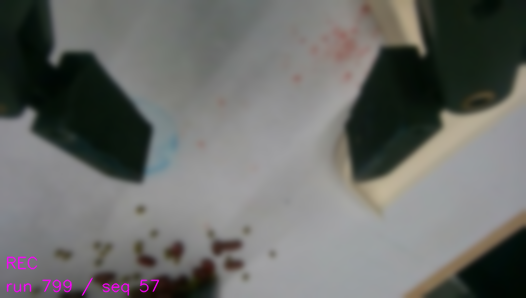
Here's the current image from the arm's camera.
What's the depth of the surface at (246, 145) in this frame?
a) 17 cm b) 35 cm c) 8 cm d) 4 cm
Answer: a) 17 cm
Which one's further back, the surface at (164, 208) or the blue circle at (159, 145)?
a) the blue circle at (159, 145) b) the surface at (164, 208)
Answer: b) the surface at (164, 208)
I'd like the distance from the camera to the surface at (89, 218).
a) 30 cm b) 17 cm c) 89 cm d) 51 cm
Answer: b) 17 cm
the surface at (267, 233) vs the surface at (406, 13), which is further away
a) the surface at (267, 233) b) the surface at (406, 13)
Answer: a) the surface at (267, 233)
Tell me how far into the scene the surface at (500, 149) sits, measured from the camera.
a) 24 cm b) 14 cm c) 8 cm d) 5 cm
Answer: a) 24 cm
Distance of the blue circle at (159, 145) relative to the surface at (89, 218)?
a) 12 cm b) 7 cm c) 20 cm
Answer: b) 7 cm
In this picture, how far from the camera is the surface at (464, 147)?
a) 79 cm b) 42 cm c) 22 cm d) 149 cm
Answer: c) 22 cm
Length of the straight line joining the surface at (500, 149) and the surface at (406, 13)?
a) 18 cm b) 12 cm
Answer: a) 18 cm
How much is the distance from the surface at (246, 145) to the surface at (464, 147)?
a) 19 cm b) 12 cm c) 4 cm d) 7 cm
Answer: a) 19 cm
